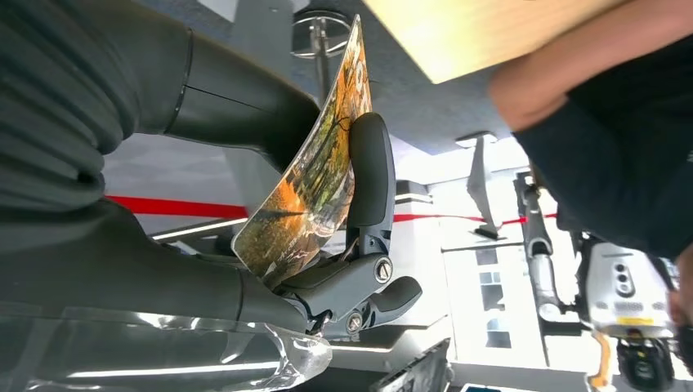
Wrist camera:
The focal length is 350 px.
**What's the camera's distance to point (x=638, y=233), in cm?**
60.2 cm

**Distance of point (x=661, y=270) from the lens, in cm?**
138.4 cm

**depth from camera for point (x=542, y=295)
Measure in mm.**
1639 mm

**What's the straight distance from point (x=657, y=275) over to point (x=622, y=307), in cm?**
18.0 cm

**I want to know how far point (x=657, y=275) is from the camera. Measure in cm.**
137.7 cm

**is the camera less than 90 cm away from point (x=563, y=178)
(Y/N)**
Y

